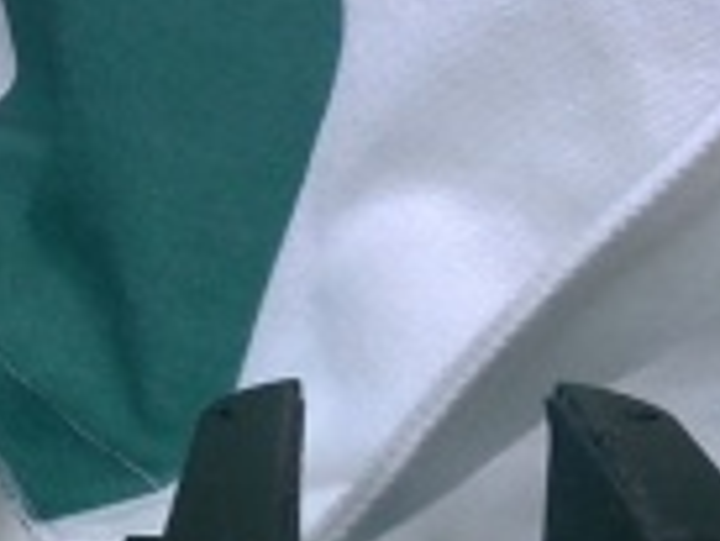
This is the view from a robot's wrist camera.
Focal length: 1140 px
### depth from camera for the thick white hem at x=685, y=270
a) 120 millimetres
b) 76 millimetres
a) 120 millimetres

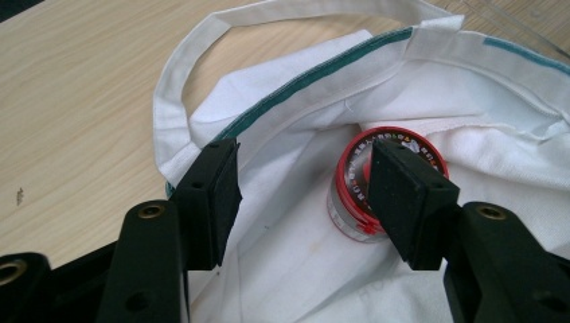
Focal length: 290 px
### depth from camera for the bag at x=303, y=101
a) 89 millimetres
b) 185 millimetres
b) 185 millimetres

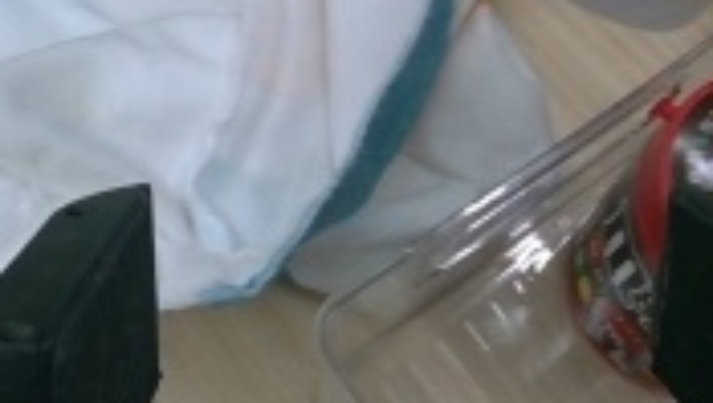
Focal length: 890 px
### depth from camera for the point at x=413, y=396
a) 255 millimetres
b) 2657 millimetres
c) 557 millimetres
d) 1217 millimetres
a) 255 millimetres

